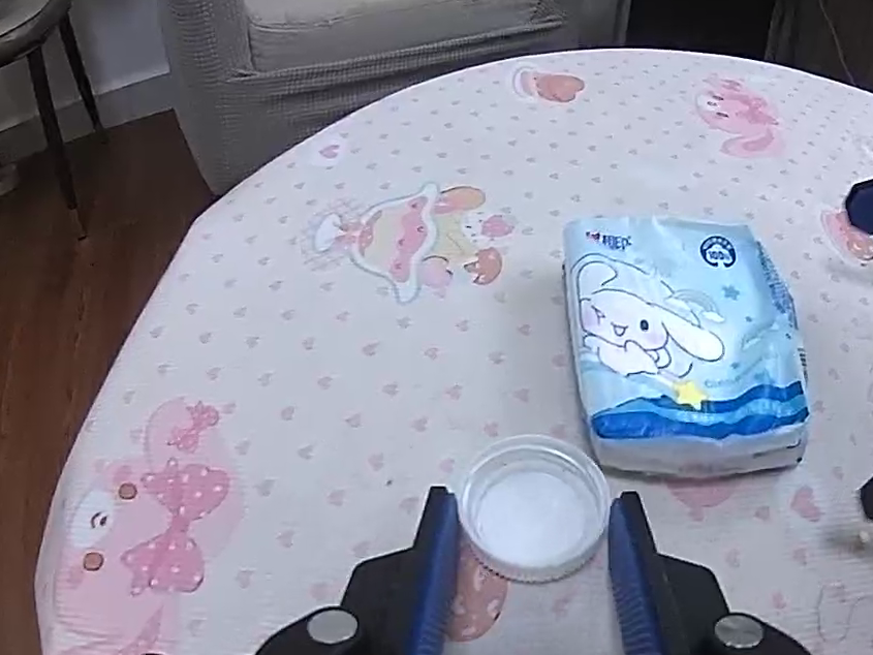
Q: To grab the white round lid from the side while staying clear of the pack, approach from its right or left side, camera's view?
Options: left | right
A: left
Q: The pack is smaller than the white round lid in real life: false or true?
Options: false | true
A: false
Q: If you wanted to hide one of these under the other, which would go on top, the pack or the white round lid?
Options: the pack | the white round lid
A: the pack
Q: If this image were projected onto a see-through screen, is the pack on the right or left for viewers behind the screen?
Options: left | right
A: left
